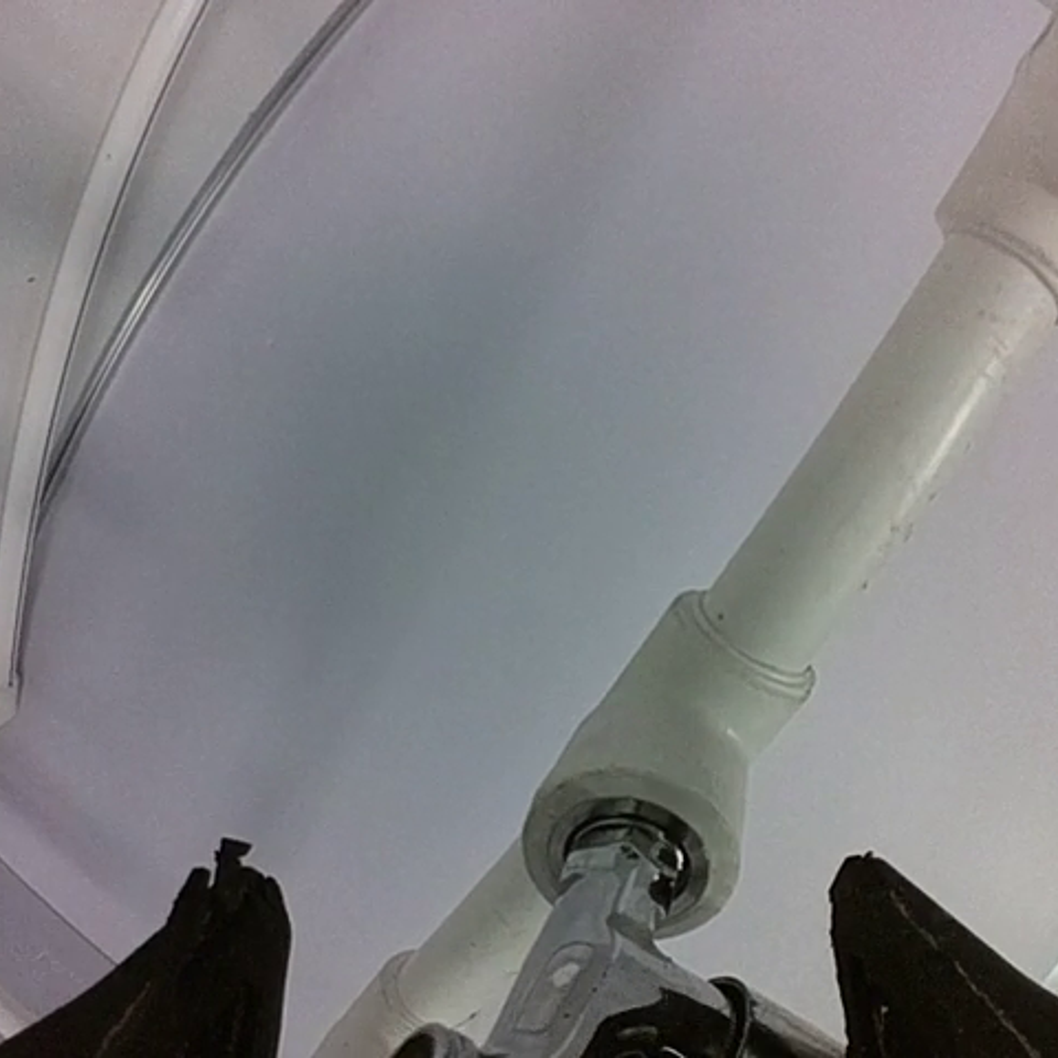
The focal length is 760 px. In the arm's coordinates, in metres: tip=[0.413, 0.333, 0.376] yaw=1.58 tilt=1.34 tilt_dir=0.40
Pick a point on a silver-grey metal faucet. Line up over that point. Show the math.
Silver-grey metal faucet: at (605, 937)
Going straight down, the gripper lands at: (571, 909)
Offset right in the picture ≈ -0.001 m
Offset up in the picture ≈ 0.002 m
Picture right, in the arm's axes = (cos(yaw), sin(yaw)) = (cos(1.58), sin(1.58)) = (-0.009, 1.000)
Picture up, in the arm's axes = (-sin(yaw), cos(yaw)) = (-1.000, -0.009)
Move = offset right × picture right + offset up × picture up = -0.001 × (-0.009, 1.000) + 0.002 × (-1.000, -0.009) = (-0.002, -0.001) m
Goal = tip + move = (0.413, 0.333) + (-0.002, -0.001) = (0.411, 0.332) m
Length of the move = √((-0.002)² + (-0.001)²) = 0.002 m
Already lined up (within 0.02 m)? 0.002 < 0.02, so yes
